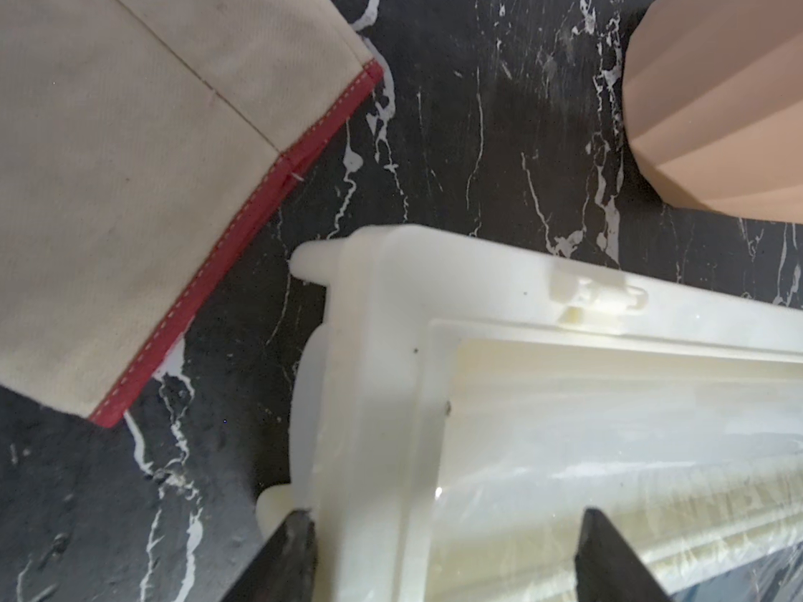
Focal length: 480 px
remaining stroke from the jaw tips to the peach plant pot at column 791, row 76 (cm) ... 11.4
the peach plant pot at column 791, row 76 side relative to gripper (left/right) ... right
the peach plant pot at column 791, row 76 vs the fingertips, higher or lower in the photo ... higher
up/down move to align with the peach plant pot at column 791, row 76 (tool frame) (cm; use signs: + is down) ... -6.8
